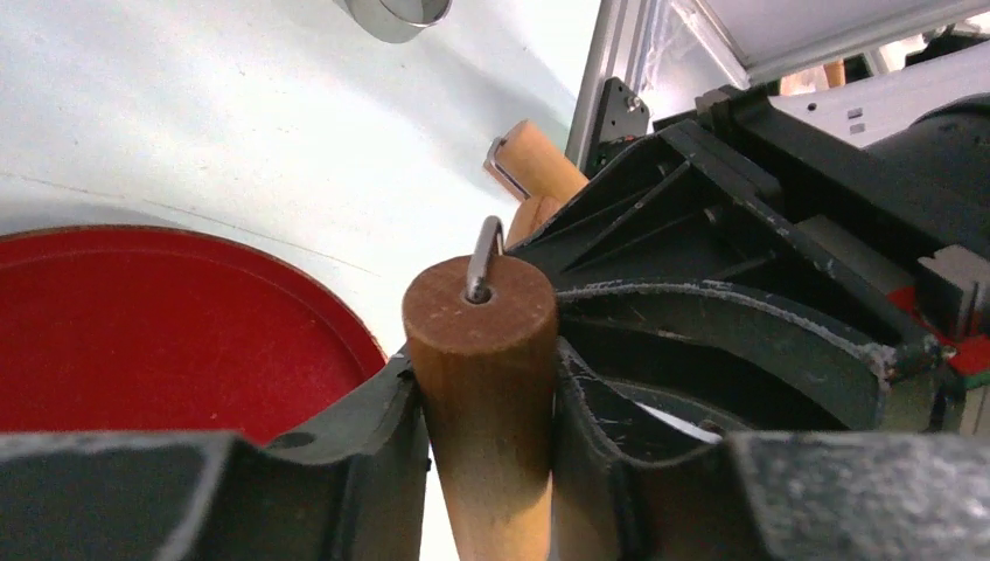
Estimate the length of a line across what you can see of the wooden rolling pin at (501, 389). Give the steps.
Physical span ≈ 2.7 cm
Edge pixels: (420, 389), (553, 389)
Span in the image = 553 - 420 = 133 px
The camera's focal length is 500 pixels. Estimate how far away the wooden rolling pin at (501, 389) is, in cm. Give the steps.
Distance from the camera = focal length · physical span / span in the image = 500 · 2.7 / 133 = 10.2 cm
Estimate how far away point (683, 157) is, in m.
0.138
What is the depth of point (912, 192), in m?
0.098
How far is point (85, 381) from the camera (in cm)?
24.4
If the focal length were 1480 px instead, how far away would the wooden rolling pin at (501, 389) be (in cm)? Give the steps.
Distance from the camera = focal length · physical span / span in the image = 1480 · 2.7 / 133 = 30.0 cm
